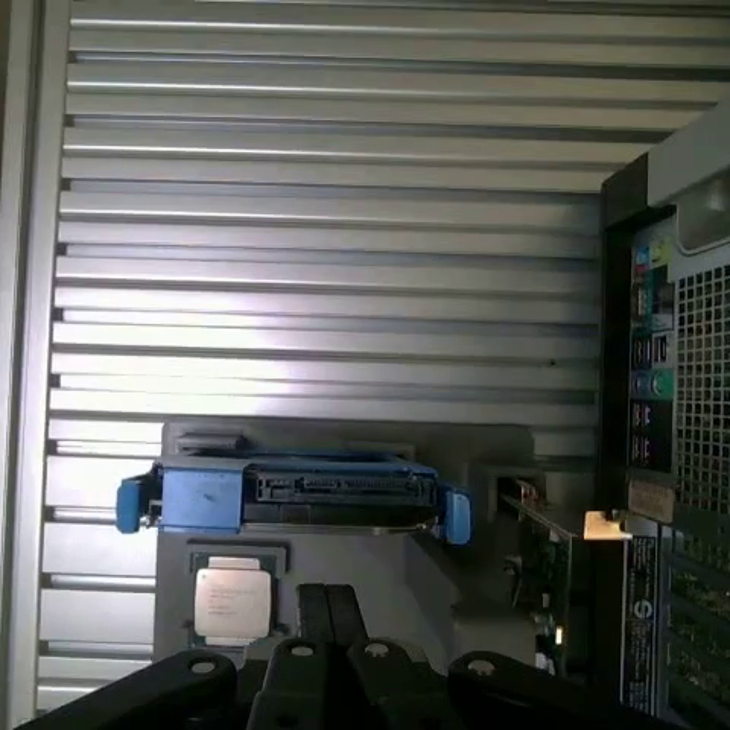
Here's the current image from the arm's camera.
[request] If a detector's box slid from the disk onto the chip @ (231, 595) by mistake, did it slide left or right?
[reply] left
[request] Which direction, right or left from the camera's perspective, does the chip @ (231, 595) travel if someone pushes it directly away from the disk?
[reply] left
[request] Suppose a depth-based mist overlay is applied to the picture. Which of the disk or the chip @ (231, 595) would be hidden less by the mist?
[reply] the disk
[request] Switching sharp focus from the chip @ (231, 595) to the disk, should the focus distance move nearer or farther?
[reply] nearer
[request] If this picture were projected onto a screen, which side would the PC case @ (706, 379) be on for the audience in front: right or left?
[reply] right
